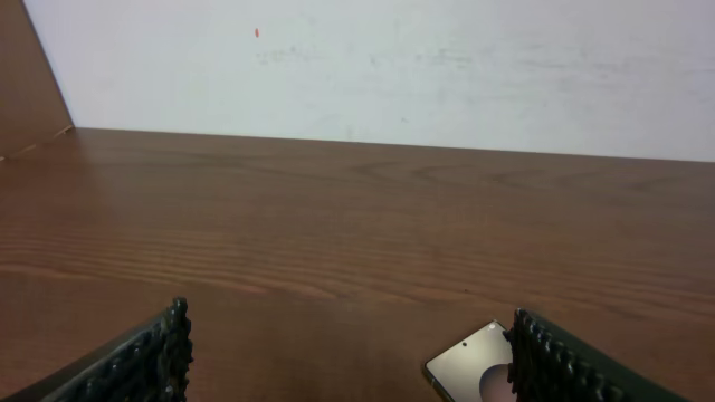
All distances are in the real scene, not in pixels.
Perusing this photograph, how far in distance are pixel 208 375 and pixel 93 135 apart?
568 millimetres

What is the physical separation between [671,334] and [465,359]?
0.187 m

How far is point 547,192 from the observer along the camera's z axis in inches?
19.50

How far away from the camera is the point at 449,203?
465 mm

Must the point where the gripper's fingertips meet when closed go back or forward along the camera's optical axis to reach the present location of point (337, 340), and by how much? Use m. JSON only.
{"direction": "forward", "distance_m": 0.191}

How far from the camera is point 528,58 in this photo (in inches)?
21.17

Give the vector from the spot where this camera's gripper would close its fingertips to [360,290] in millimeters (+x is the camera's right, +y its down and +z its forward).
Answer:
(1, 48, 236)

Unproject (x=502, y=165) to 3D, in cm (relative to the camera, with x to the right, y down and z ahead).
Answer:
(22.1, -5.5, 56.4)

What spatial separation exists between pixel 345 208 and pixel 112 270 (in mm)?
250

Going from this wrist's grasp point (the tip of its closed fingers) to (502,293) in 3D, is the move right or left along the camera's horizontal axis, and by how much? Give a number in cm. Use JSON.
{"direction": "right", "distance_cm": 13.2}

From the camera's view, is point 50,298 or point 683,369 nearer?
point 683,369

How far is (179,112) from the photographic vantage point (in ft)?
2.049

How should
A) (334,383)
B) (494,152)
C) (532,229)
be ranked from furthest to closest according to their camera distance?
(494,152), (532,229), (334,383)

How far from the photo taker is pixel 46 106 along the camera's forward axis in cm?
61.0

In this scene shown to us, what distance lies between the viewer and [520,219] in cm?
43.9

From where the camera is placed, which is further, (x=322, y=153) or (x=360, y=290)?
(x=322, y=153)

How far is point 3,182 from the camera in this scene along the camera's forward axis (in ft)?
1.592

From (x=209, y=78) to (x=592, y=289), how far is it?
600 mm

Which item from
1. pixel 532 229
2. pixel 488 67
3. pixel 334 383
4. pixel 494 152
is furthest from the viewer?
pixel 494 152

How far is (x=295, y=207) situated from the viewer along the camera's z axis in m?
0.449

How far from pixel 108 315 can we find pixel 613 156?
72.9 centimetres

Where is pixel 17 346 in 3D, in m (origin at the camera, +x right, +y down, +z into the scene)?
(-0.260, 0.111, 0.274)

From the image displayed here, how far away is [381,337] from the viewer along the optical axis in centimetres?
29.0

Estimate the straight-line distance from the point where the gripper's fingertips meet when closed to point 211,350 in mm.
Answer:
227

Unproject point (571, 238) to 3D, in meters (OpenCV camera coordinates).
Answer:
(0.240, 0.042, 0.409)

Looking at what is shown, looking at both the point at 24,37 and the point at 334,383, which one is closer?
the point at 334,383

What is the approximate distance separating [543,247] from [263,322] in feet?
0.983
